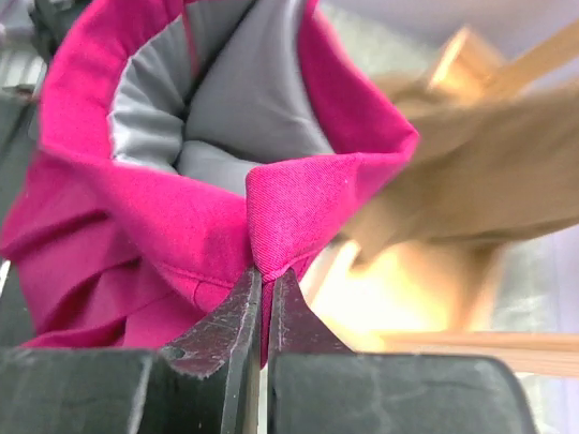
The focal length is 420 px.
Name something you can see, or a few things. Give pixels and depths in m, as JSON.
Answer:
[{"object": "skirt", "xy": [287, 200], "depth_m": 0.139}]

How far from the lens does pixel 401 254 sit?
0.63 meters

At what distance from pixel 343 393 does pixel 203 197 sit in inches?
5.10

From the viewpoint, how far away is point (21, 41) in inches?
19.79

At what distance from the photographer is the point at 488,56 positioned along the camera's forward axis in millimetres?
747

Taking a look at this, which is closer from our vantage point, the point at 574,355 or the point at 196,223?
the point at 196,223

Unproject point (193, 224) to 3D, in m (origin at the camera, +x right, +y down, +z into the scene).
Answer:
(-0.035, 0.003, 0.152)

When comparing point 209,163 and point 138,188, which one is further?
point 209,163

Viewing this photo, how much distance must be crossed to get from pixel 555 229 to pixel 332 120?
0.50m

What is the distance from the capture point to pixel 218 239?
15.1 cm

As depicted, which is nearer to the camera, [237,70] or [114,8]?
[114,8]

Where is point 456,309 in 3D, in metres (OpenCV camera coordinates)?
(0.253, 0.140, 0.638)

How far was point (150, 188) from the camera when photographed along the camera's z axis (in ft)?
0.50

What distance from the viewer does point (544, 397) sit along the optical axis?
2.216 feet

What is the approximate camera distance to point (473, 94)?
0.78 meters

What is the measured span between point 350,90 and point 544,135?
0.29 metres

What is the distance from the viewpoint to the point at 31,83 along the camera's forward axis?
0.49 meters

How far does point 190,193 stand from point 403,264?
52.1cm
